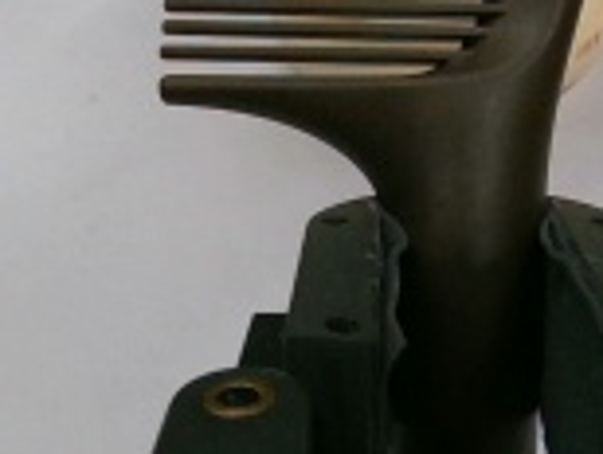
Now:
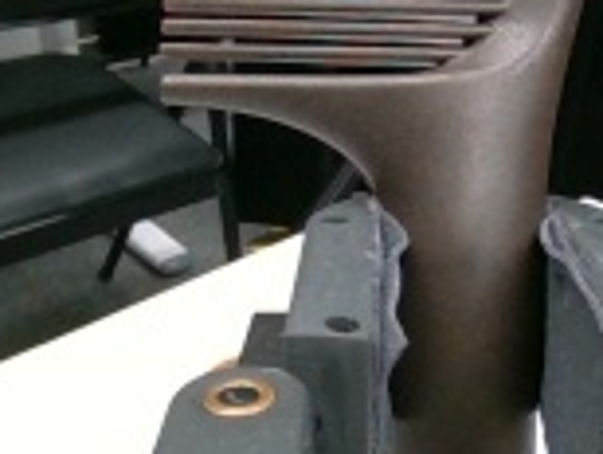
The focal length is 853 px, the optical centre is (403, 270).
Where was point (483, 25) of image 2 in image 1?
moved
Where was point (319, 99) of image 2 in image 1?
moved
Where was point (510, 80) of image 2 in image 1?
moved
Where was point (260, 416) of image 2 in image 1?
on the gripper
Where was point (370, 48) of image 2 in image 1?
moved
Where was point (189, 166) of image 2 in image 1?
out of view
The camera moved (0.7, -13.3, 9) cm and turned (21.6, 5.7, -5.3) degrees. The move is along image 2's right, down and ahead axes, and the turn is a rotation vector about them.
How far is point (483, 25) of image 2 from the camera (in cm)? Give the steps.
Match in image 1: it moved, so can't triangulate
Depth: about 9.9 cm
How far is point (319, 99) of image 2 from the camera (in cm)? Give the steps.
Match in image 1: it moved, so can't triangulate
Depth: about 9.8 cm
